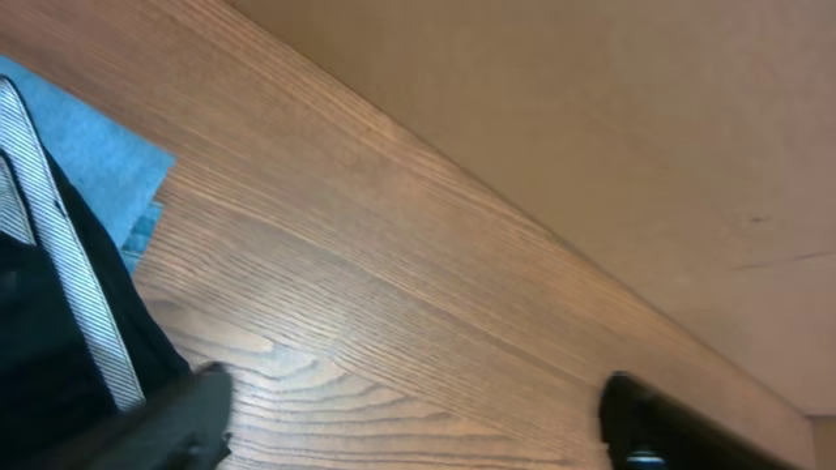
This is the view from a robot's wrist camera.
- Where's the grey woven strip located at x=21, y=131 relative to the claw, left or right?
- Left.
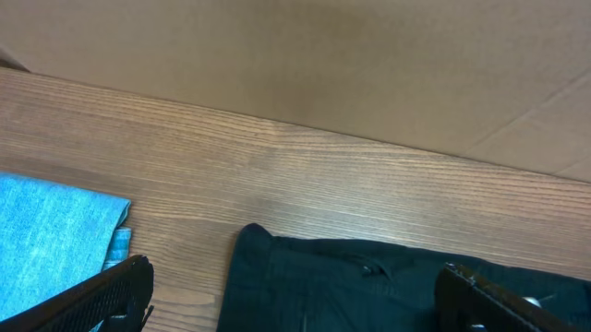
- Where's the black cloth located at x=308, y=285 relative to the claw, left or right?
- Right.
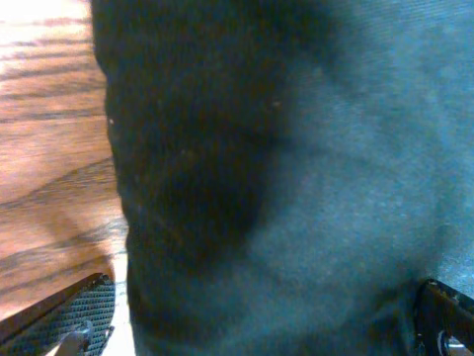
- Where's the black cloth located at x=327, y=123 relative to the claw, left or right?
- Right.
